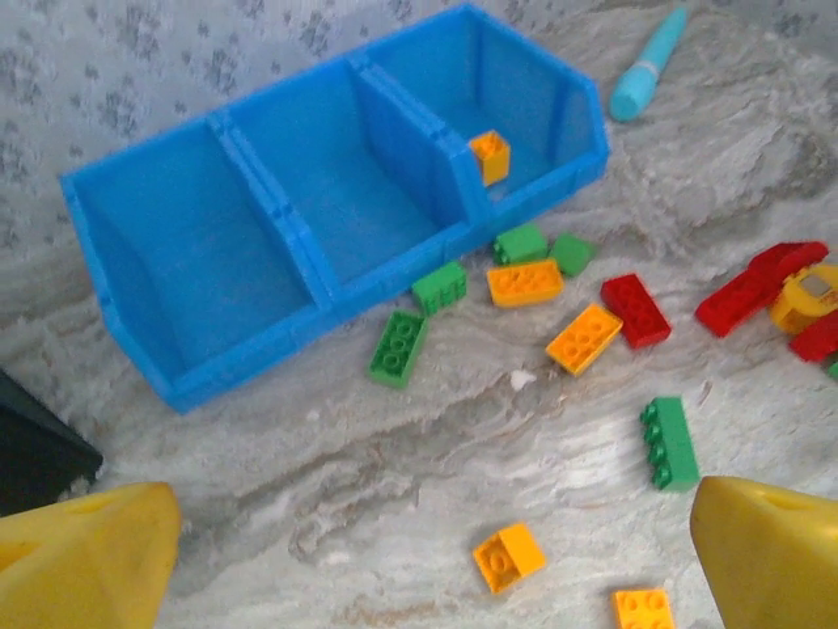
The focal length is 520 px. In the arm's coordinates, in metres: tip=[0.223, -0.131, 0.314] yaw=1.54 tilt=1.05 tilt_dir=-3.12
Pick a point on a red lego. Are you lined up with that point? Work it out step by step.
Red lego: at (623, 294)
Where the gripper would land if it went straight down: (471, 623)
Offset right in the picture ≈ 0.143 m
Offset up in the picture ≈ 0.247 m
Picture right, in the arm's axes = (cos(yaw), sin(yaw)) = (cos(1.54), sin(1.54)) = (0.031, 1.000)
Picture up, in the arm's axes = (-sin(yaw), cos(yaw)) = (-1.000, 0.031)
Move = offset right * picture right + offset up * picture up = 0.143 * (0.031, 1.000) + 0.247 * (-1.000, 0.031) = (-0.243, 0.151) m
Goal = tip + move = (0.223, -0.131) + (-0.243, 0.151) = (-0.020, 0.020) m
Distance to move = sqrt((-0.243)^2 + 0.151^2) = 0.286 m
Lined up (within 0.02 m)? 0.286 >= 0.02, so no
